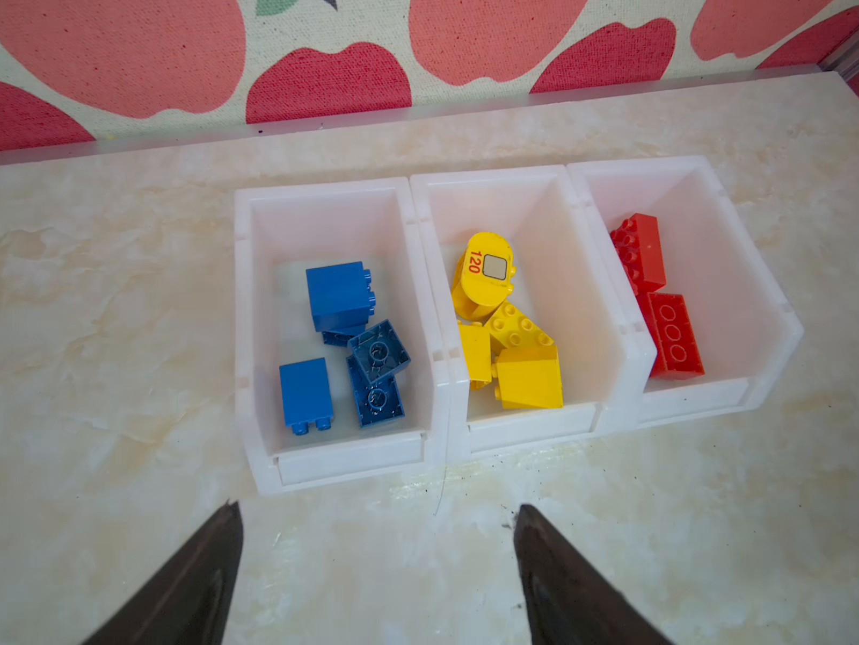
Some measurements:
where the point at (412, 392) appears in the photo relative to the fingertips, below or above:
above
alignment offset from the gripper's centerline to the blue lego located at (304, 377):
left: 1.9 inches, down: 2.3 inches
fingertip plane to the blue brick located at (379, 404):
5.7 inches
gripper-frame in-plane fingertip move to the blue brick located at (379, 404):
right: 0.1 inches, down: 3.2 inches
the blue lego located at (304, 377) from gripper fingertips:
6.4 inches
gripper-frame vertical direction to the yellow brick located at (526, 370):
down
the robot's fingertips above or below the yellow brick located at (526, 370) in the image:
below
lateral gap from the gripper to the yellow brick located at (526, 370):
right: 4.0 inches
